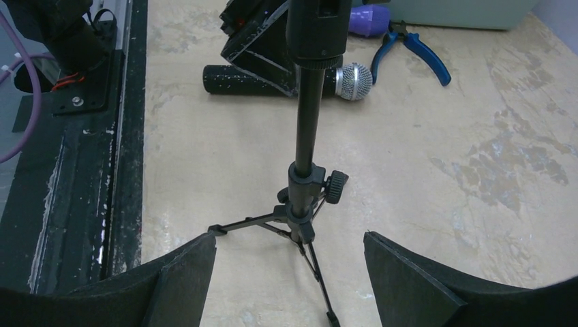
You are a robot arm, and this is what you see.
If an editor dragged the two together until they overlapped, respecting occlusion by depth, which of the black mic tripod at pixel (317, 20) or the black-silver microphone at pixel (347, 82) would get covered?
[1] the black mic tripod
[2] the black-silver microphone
[2]
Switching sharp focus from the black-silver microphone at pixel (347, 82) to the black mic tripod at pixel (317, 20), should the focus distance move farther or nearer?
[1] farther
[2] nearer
[2]
